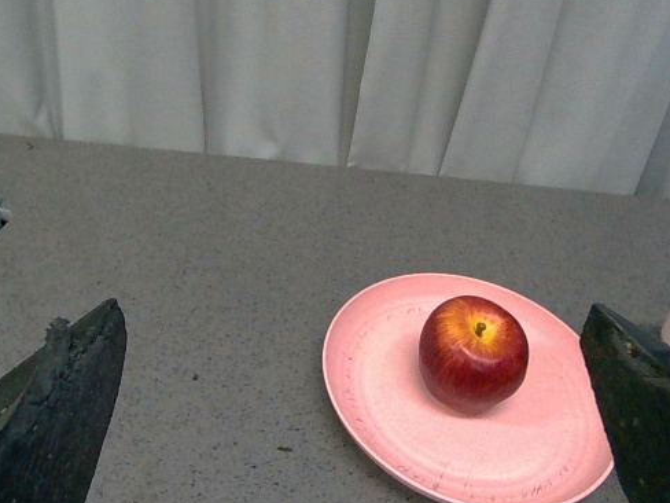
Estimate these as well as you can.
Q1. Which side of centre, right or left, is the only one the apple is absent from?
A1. Left.

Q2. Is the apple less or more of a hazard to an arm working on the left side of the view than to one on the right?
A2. Less.

